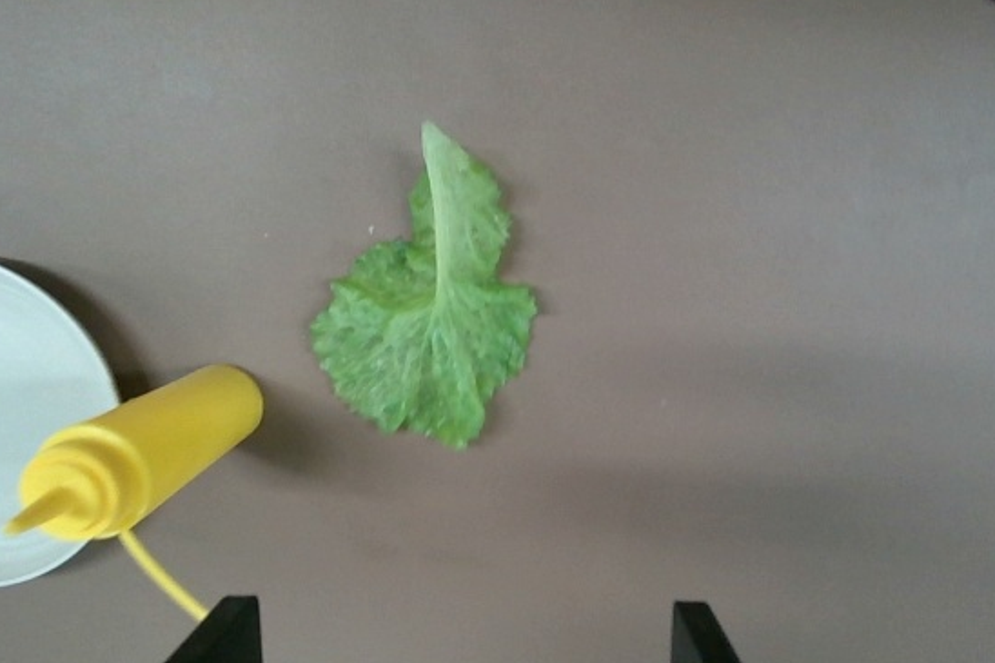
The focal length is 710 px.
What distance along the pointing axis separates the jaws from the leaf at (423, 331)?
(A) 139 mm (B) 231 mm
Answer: B
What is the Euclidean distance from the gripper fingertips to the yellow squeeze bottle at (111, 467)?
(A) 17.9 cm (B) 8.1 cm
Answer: A
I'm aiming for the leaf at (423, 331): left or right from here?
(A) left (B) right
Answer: A
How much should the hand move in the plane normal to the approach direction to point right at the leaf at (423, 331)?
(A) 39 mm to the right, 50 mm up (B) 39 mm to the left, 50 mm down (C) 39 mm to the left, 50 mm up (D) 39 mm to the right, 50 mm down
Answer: C
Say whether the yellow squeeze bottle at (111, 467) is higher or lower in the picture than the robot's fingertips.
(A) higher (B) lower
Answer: A
